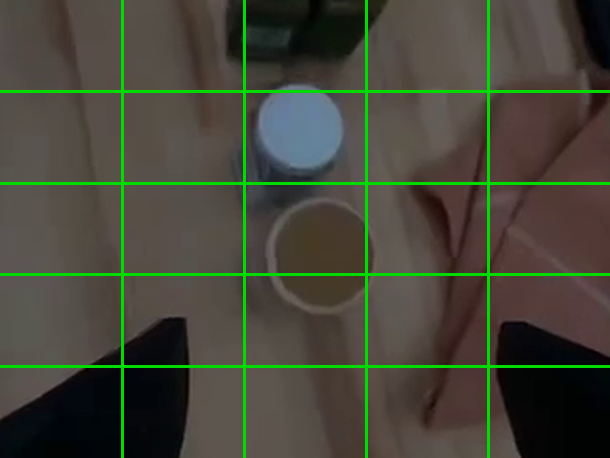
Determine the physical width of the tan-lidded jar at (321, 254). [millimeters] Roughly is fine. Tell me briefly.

The width across the tan-lidded jar at (321, 254) works out to 56 mm.

